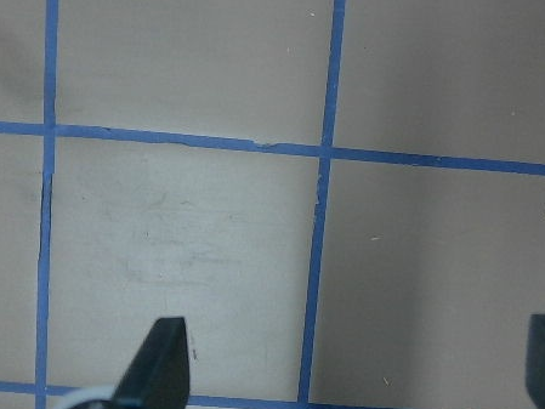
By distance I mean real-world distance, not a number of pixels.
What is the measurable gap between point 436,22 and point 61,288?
15.76 inches

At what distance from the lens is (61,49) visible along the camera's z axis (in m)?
0.49

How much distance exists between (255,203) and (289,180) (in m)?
0.04

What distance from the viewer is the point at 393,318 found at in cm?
51.0

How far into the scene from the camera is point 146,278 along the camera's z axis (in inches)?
20.27

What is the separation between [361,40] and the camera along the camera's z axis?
1.559 ft

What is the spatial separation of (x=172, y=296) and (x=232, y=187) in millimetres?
112

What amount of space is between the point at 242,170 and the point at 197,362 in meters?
0.18

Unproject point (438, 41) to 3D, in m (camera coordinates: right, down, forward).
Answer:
(0.141, -0.139, 0.472)

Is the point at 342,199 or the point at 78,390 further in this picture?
the point at 78,390

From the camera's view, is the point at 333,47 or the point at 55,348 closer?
the point at 333,47

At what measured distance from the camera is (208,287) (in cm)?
51.3

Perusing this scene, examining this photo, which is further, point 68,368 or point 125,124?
point 68,368

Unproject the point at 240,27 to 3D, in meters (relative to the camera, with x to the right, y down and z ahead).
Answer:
(-0.026, -0.150, 0.479)

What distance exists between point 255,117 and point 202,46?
0.07m

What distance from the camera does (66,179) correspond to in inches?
19.88

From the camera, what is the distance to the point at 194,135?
0.49m

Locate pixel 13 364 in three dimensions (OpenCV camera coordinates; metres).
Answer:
(-0.232, 0.144, 0.533)

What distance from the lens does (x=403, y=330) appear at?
20.12 inches

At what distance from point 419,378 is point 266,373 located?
14.0cm

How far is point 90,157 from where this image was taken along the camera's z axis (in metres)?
0.50
